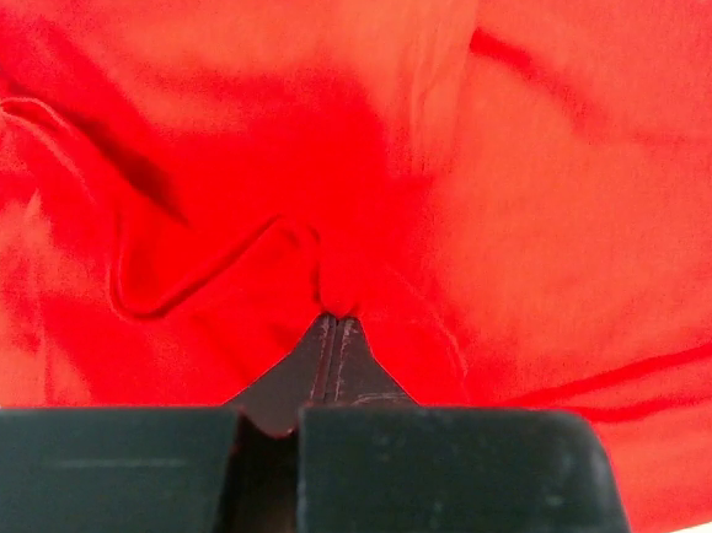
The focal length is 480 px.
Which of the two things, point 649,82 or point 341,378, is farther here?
point 649,82

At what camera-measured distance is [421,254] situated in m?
0.197

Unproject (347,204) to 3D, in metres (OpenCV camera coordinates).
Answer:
(-0.003, -0.024, 0.188)

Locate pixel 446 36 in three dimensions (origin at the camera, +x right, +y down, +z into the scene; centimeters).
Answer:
(3.2, -8.2, 17.2)

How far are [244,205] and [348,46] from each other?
69 millimetres

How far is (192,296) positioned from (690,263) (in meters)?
0.220

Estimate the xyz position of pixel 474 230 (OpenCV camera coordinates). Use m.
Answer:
(0.049, -0.015, 0.200)

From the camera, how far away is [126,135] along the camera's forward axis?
0.563 feet

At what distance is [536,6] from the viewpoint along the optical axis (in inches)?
7.00

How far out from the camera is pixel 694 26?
188 mm

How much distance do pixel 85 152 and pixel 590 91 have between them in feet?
0.626

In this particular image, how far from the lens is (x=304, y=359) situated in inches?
4.18

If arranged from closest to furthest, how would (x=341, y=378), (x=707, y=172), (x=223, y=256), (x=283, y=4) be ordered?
1. (x=341, y=378)
2. (x=283, y=4)
3. (x=223, y=256)
4. (x=707, y=172)

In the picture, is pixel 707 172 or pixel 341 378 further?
pixel 707 172

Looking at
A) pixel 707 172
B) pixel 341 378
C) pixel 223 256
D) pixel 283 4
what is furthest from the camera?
pixel 707 172

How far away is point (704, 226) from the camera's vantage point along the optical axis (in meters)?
0.216

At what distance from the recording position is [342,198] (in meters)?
0.187

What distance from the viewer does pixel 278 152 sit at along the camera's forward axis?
0.590ft

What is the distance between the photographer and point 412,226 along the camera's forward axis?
194 mm

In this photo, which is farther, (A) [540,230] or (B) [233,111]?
(A) [540,230]

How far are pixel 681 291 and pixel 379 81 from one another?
171 mm

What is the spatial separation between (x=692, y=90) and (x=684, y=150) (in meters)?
0.024
